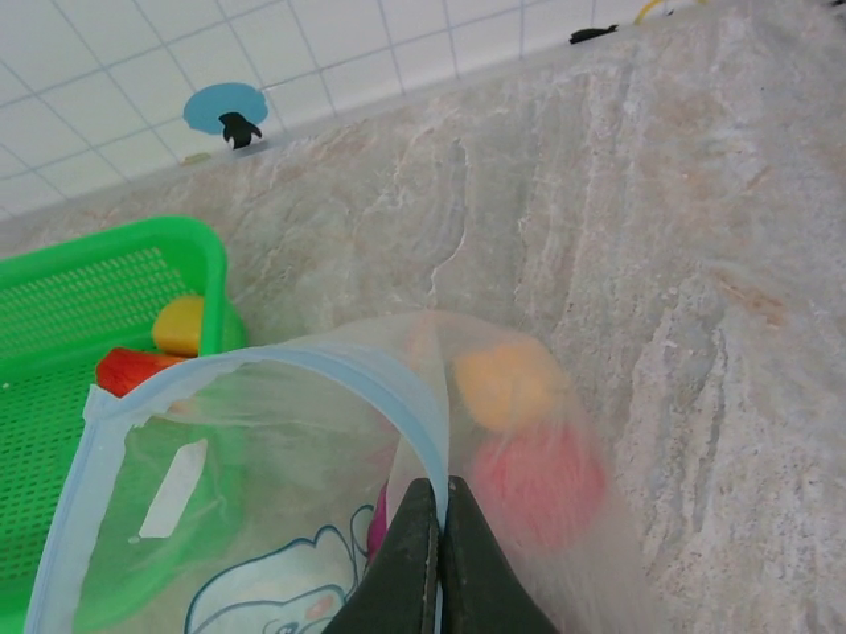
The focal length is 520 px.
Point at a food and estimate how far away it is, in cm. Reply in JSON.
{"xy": [177, 326], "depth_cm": 39.5}
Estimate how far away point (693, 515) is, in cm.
29.9
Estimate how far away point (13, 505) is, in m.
0.404
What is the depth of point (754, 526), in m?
0.290
